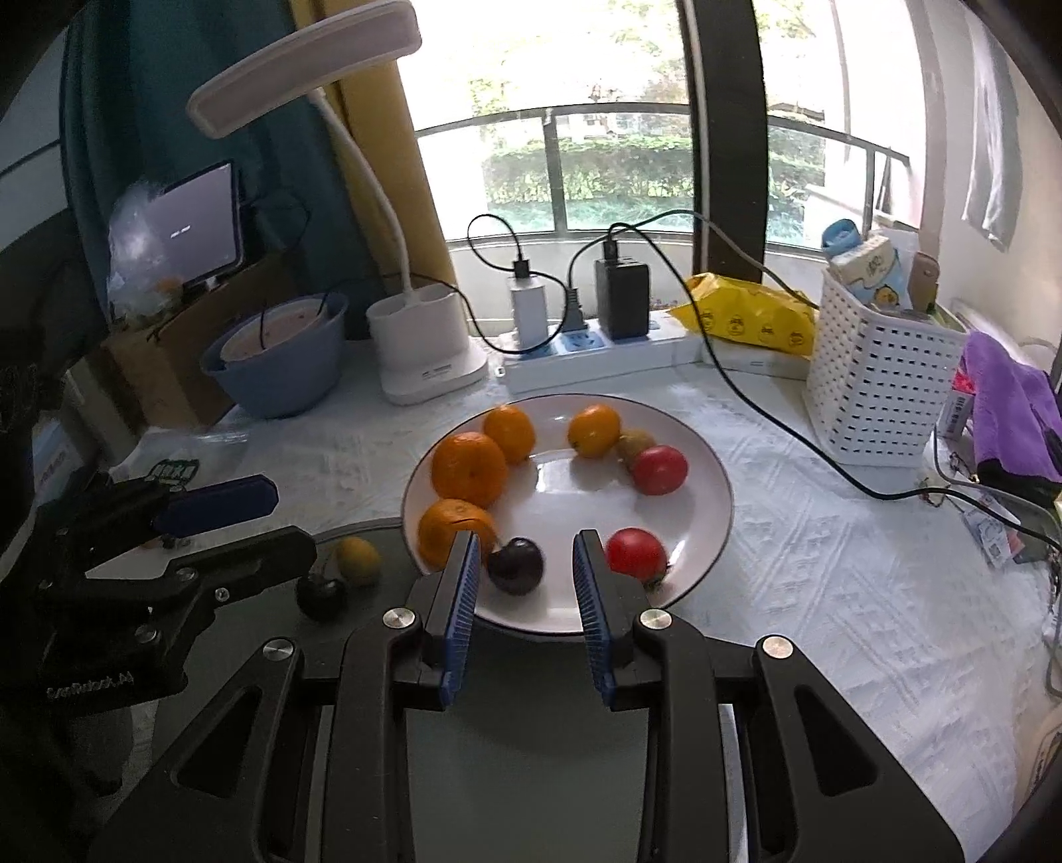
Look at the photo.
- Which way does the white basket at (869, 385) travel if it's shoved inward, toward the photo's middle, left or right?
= left
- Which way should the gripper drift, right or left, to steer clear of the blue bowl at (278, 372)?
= right
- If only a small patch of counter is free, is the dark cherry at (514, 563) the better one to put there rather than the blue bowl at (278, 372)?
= yes
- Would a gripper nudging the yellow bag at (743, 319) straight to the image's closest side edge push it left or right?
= right
